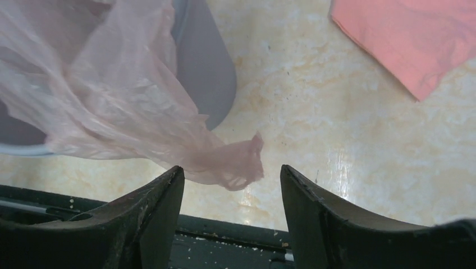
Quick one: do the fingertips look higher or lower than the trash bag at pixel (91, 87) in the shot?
lower
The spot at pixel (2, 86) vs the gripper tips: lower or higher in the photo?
higher
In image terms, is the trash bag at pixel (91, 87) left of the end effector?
yes
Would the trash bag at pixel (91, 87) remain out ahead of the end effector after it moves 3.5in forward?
no
